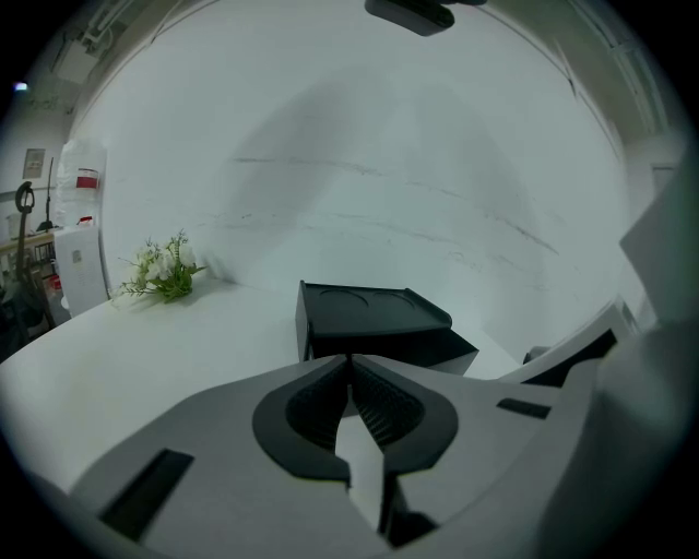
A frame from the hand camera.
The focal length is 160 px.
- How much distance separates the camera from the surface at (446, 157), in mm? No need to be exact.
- About 274 millimeters
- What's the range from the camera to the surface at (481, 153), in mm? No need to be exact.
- About 263 millimeters
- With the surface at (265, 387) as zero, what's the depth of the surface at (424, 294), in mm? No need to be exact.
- About 296 millimeters
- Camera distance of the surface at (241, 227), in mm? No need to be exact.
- About 323 millimeters
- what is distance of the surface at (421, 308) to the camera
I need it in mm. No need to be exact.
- About 285 millimeters
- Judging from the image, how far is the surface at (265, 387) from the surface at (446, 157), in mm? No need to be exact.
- About 443 millimeters
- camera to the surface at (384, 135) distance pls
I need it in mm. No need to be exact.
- About 268 millimeters
